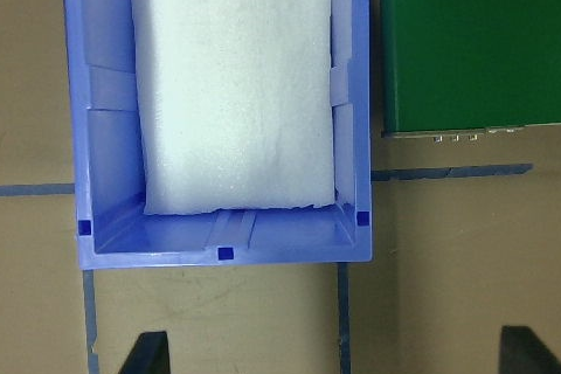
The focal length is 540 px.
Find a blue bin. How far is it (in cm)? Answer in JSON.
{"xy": [117, 237], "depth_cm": 40.7}
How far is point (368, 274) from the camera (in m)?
0.520
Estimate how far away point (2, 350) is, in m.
0.515
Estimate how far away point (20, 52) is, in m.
0.496
